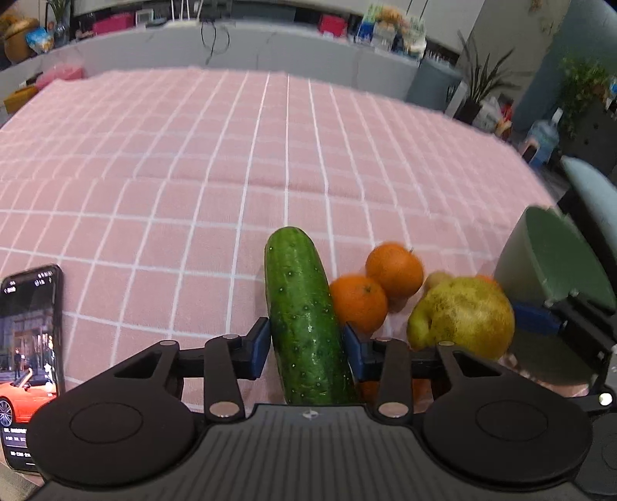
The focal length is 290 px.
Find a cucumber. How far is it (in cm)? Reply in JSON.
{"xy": [313, 367], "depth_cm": 12.1}
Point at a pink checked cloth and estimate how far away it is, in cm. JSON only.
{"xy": [155, 183], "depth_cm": 23.8}
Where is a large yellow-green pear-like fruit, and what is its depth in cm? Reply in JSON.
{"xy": [467, 312], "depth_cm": 12.2}
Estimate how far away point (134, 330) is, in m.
0.162
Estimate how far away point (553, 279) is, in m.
0.262
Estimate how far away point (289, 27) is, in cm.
125.6
